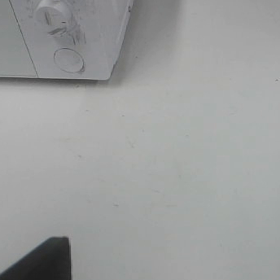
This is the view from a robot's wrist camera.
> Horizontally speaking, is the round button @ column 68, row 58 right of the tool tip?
no
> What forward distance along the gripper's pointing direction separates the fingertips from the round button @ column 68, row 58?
roughly 411 mm
